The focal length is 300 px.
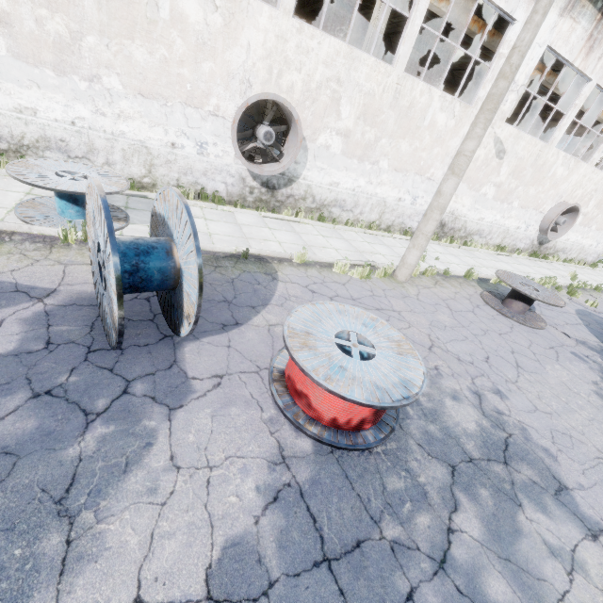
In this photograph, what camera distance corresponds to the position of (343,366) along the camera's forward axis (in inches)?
149

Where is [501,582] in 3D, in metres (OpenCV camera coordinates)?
(2.03, 2.85, 3.06)

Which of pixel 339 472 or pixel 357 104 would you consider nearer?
pixel 339 472

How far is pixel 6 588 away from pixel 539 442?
6644mm

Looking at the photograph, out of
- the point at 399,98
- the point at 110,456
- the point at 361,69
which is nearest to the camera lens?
the point at 110,456

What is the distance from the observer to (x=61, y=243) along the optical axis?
5.75m

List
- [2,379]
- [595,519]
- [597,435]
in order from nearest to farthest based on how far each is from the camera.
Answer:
[2,379] → [595,519] → [597,435]

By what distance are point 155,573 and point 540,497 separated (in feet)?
15.4

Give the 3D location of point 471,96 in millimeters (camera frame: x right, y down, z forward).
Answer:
(17592, -21198, 31188)

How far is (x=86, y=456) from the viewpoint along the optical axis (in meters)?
2.94

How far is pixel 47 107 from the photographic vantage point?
24.7 ft

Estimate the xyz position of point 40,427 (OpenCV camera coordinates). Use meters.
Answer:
(-2.63, 1.27, 3.04)

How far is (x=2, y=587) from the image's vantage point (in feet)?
6.97

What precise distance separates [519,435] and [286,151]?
32.2 feet

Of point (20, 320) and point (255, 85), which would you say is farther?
point (255, 85)

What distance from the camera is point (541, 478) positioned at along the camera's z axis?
4.34 metres

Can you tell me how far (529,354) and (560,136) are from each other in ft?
42.7

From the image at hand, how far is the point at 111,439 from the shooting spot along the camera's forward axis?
3.13 metres

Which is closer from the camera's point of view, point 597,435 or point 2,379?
point 2,379

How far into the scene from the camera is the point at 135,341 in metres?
4.30

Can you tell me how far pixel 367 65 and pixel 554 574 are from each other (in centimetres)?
1220

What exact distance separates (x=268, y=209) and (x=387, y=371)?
28.7 feet

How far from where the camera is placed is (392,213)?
43.7 feet
